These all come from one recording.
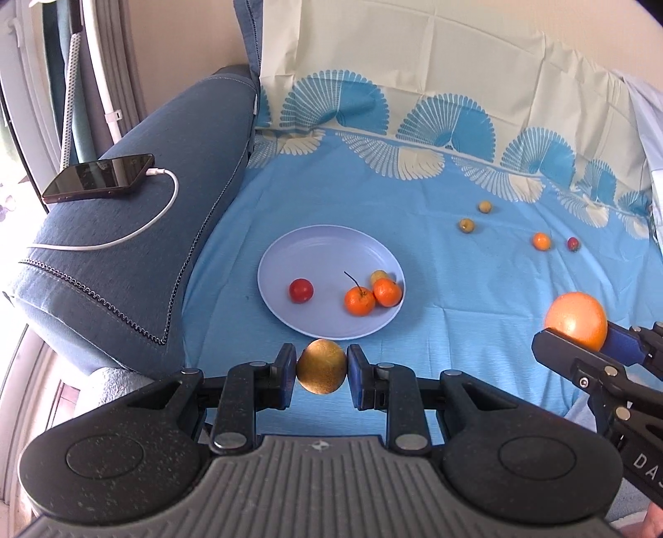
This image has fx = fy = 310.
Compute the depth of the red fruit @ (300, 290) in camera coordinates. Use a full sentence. Relative to the camera, the red fruit @ (300, 290) sits at a depth of 387 millimeters.
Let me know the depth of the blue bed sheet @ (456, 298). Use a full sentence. The distance from the camera to the blue bed sheet @ (456, 298) is 426 millimeters.
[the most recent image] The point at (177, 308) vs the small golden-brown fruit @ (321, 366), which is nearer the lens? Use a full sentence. Measured from the camera, the closer of the point at (177, 308) and the small golden-brown fruit @ (321, 366) is the small golden-brown fruit @ (321, 366).
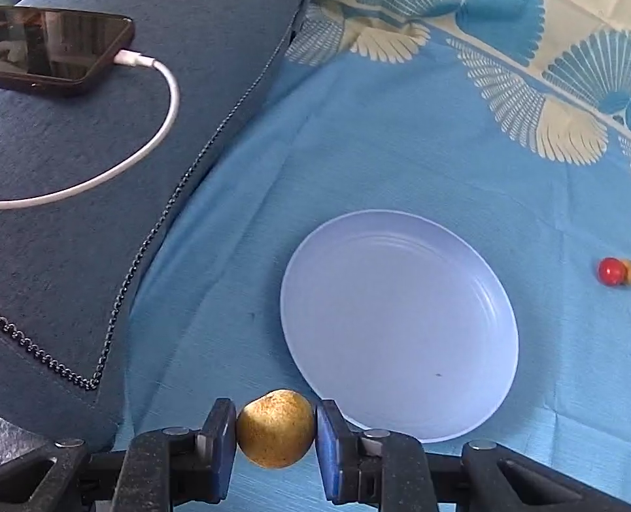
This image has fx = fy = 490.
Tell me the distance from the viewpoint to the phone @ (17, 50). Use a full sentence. From where the picture was taken, the phone @ (17, 50) is about 235 millimeters away.
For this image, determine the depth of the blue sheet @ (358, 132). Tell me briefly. The depth of the blue sheet @ (358, 132) is 492 millimeters.
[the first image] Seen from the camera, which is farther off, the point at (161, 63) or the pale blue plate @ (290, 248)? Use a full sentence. Checking the point at (161, 63) against the pale blue plate @ (290, 248), the farther from the camera turns out to be the point at (161, 63).
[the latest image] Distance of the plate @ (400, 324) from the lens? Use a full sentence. The estimated depth of the plate @ (400, 324) from the camera is 377 millimeters.
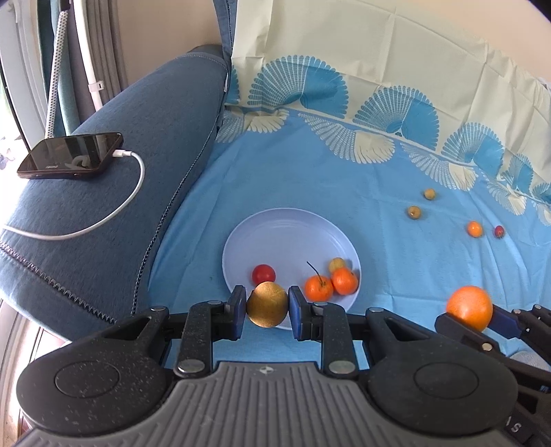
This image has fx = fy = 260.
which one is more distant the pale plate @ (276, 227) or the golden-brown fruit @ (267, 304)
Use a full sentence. Comparing the golden-brown fruit @ (267, 304) and the pale plate @ (276, 227), the more distant object is the pale plate.
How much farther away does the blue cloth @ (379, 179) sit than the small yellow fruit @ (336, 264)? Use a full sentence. Seen from the camera, the blue cloth @ (379, 179) lies further off than the small yellow fruit @ (336, 264) by about 166 millimeters.
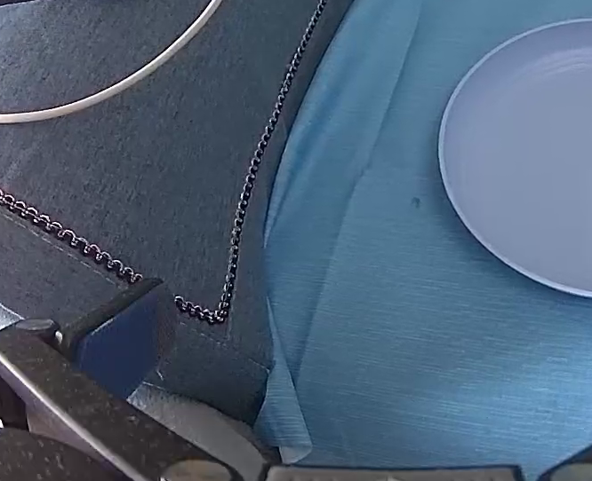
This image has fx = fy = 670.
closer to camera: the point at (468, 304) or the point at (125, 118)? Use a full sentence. In the depth comparison of the point at (468, 304) and the point at (125, 118), the closer one is the point at (125, 118).
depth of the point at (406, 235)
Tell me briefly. The point at (406, 235) is at a depth of 366 millimeters.
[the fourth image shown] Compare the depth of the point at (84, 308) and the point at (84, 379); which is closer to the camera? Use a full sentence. Between the point at (84, 379) and the point at (84, 308), the nearer to the camera turns out to be the point at (84, 379).
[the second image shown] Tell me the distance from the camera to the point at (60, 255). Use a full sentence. The distance from the camera to the point at (60, 255) is 228 millimeters.
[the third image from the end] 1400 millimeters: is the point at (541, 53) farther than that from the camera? No.
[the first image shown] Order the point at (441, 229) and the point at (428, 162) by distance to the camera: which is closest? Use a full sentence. Of the point at (441, 229) and the point at (428, 162), nearest the camera position is the point at (441, 229).
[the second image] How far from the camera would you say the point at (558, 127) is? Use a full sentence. The camera is separated from the point at (558, 127) by 578 millimeters.
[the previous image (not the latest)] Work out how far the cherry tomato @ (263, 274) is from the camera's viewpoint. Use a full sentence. The camera is separated from the cherry tomato @ (263, 274) by 330 millimeters.
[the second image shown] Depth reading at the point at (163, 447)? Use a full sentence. From the lens, the point at (163, 447) is about 89 millimeters away.
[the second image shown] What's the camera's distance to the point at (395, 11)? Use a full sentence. Seen from the camera, the point at (395, 11) lies at a depth of 582 millimeters.
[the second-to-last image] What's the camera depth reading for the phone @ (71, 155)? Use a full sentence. Relative to the camera, the phone @ (71, 155) sits at a depth of 230 millimeters.
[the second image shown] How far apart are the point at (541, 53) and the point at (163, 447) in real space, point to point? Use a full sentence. The vector from the point at (541, 53) to the point at (163, 447) has a length of 693 millimeters.
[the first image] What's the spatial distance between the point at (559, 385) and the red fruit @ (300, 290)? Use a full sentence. The direct distance between the point at (559, 385) and the red fruit @ (300, 290) works out to 403 millimeters.
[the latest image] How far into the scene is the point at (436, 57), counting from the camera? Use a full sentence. Looking through the camera, the point at (436, 57) is about 428 millimeters away.
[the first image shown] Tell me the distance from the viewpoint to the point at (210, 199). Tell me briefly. The depth of the point at (210, 199) is 452 millimeters.
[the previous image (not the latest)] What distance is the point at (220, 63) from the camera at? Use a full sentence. The estimated depth of the point at (220, 63) from the camera is 550 millimeters.
